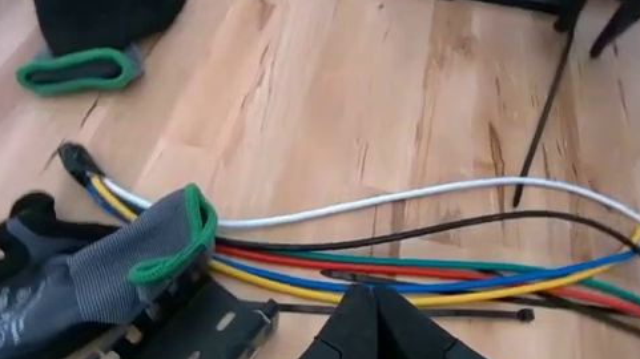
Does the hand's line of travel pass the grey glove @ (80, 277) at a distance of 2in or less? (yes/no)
No.
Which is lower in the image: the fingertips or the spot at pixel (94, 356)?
The spot at pixel (94, 356) is lower in the image.
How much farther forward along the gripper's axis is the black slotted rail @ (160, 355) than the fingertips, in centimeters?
Roughly 10cm ahead of the tips.
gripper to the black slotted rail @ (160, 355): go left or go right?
Left, judging by the image.
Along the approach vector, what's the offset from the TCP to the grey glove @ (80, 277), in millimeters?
96mm more.
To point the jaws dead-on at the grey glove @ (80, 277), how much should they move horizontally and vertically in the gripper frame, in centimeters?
The in-plane displacement from the gripper axis to the grey glove @ (80, 277) amounts to 14cm to the left and 4cm down.
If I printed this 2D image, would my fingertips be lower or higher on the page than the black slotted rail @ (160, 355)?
In the 2D image, the fingertips appear higher than the black slotted rail @ (160, 355).
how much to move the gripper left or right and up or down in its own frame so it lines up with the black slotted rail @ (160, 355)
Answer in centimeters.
Move the gripper 10cm to the left and 8cm down.
